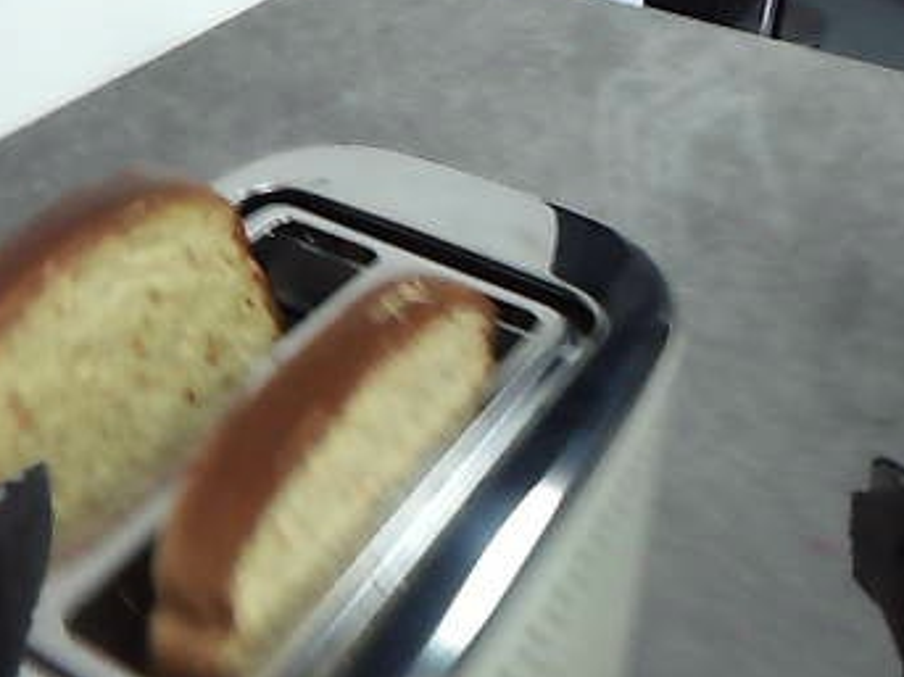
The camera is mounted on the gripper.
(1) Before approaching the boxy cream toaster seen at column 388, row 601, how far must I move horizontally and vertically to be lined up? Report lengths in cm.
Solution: 1.5 to the left, then 8.2 down
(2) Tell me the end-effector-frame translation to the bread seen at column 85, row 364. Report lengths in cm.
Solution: 8.8 to the left, then 5.0 down, then 14.2 forward
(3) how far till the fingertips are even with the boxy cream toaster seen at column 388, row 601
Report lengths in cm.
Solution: 9.3
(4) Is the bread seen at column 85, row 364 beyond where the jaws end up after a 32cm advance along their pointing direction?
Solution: nope
